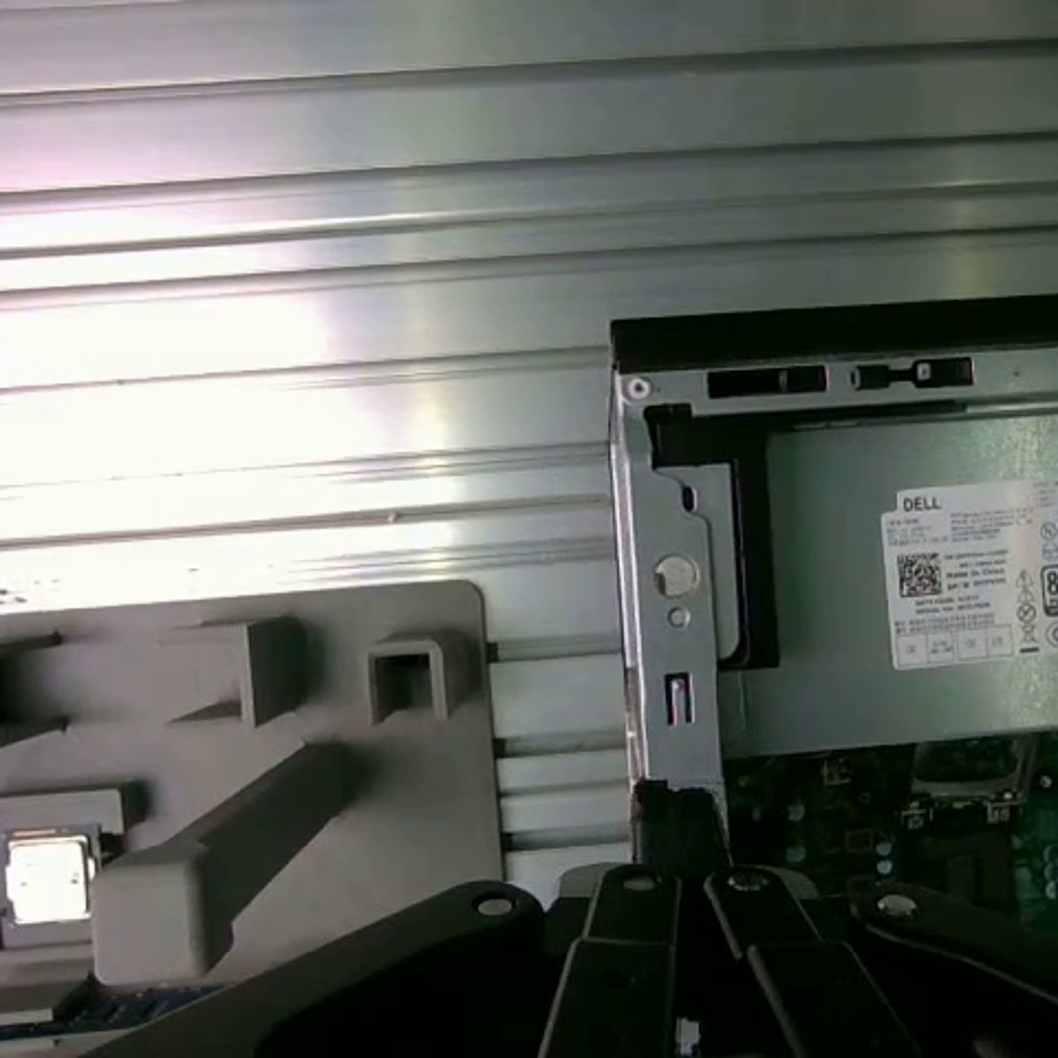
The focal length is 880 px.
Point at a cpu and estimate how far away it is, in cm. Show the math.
Location: (47, 876)
Opposite edges: (49, 836), (49, 922)
Size in the image = 922 - 836 = 86 px
True size ~ 3.4 cm
Distance from the camera = focal length * true size / size in the image = 880 * 3.4 / 86 = 34.8 cm
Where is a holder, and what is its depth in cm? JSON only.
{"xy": [179, 640], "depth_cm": 32.4}
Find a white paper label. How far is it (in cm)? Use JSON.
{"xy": [1050, 567], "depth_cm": 20.9}
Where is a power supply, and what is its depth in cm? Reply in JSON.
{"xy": [818, 574], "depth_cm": 20.7}
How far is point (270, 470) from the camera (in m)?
0.359
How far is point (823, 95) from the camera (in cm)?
36.2
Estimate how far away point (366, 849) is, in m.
0.356
